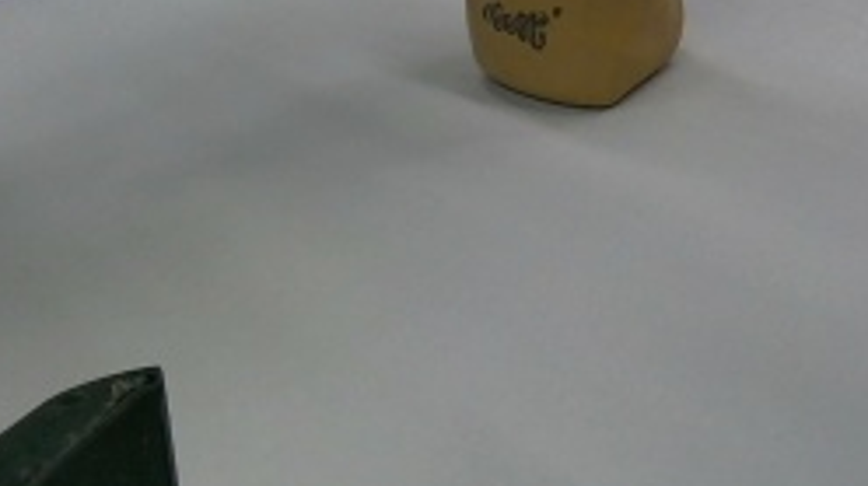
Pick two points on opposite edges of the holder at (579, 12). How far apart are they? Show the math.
True span: about 8.1 cm
Edges: (467, 15), (680, 15)
Span in the image = 680 - 467 = 213 px
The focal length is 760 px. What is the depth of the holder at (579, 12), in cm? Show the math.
Distance from the camera = focal length * true span / span in the image = 760 * 8.1 / 213 = 28.9 cm
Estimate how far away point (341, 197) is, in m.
0.276
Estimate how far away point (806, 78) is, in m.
0.282
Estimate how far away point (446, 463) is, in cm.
18.5
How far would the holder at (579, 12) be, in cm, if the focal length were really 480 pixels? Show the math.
Distance from the camera = focal length * true span / span in the image = 480 * 8.1 / 213 = 18.3 cm
